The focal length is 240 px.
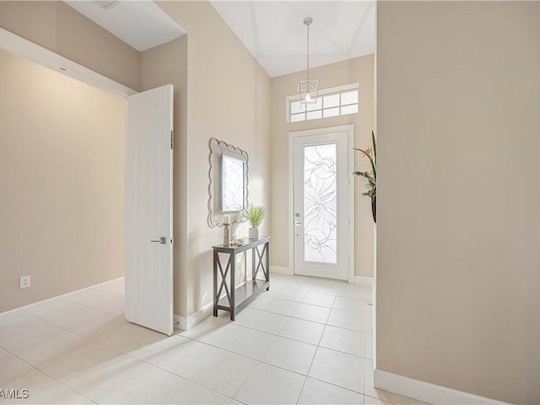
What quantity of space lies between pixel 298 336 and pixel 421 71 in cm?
238

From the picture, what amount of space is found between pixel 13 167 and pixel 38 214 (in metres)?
0.57

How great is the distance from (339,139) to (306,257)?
2.06 meters

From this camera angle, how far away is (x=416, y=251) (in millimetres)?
1599

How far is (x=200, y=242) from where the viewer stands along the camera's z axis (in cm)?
266

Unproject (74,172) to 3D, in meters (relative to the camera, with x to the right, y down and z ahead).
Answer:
(-2.61, -0.40, 3.19)

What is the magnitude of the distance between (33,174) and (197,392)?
298 cm

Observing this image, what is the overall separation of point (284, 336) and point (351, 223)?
2.16 meters

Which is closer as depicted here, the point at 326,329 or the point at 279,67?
the point at 326,329

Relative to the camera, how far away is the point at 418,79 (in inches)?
62.9

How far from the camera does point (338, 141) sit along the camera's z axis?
396 cm

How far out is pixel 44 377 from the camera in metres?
1.74

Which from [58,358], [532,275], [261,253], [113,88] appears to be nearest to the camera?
[532,275]

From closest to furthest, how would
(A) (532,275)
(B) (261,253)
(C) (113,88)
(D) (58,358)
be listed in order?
(A) (532,275) → (D) (58,358) → (C) (113,88) → (B) (261,253)

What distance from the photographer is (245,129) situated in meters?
3.58

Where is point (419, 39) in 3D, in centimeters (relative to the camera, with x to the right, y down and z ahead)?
(98, -107, 159)

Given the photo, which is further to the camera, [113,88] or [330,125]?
[330,125]

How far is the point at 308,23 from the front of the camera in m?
3.09

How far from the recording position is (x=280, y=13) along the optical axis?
2923mm

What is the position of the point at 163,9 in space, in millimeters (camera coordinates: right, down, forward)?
(-969, -1752, 2186)

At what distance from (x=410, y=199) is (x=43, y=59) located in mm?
2953

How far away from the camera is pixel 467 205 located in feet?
4.91
